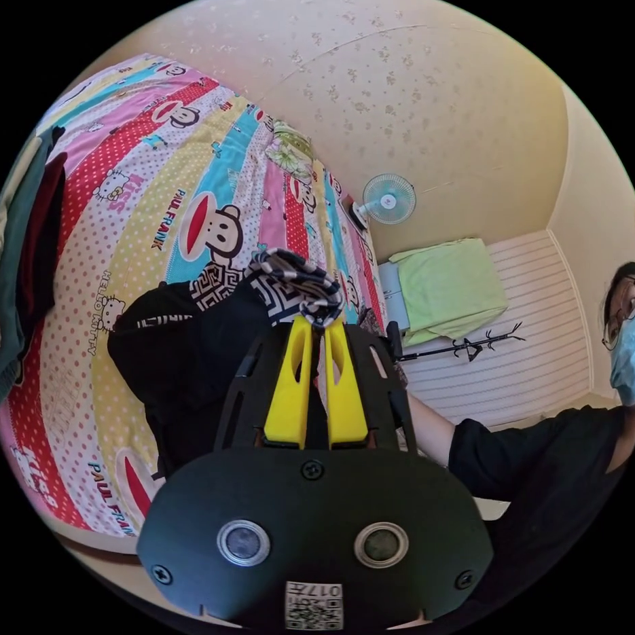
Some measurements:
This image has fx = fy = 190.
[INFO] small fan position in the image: (388, 199)
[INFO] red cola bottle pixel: no red cola bottle in this image
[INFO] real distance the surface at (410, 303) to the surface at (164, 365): 211.7 cm
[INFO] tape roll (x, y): not in the image
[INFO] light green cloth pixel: (451, 284)
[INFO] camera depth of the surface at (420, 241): 190.1 cm
